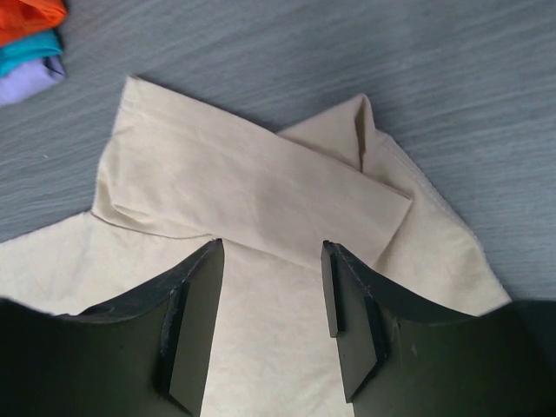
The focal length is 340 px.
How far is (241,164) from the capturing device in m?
0.19

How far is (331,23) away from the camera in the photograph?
15.8cm

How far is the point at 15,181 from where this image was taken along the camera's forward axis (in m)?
0.28

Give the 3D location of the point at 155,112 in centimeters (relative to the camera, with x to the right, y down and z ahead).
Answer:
(-7.3, -5.7, 20.1)

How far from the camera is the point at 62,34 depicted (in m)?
0.22

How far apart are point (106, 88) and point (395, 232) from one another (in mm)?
199

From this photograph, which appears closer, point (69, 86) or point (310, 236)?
point (310, 236)

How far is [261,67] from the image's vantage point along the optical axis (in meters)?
0.18

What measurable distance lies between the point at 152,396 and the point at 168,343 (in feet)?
0.04

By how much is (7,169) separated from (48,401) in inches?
12.51

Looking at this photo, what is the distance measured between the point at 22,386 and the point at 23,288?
1.198 ft

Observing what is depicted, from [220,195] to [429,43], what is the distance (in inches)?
5.07

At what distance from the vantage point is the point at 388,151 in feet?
0.53

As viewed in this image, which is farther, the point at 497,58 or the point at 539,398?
the point at 497,58

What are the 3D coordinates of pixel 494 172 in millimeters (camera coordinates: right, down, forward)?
(96, -16, 150)

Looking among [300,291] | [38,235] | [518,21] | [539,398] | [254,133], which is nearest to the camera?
[539,398]

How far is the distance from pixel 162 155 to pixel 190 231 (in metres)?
0.05

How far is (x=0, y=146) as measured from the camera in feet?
0.91

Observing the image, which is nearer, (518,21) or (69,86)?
(518,21)

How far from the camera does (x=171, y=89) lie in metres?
0.20

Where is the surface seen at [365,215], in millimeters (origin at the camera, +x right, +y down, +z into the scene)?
(44, 4, 175)

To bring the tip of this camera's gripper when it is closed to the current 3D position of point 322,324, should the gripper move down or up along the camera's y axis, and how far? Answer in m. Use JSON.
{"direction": "down", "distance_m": 0.052}

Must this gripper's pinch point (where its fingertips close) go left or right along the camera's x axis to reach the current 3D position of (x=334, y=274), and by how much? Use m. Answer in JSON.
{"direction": "right", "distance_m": 0.023}

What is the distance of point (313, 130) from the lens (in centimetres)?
17.2

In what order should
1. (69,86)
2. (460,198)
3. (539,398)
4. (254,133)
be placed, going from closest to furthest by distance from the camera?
(539,398) → (460,198) → (254,133) → (69,86)

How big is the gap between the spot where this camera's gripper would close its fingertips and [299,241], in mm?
49

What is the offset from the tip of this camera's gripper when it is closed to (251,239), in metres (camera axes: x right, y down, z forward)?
(-0.014, 0.000, 0.051)
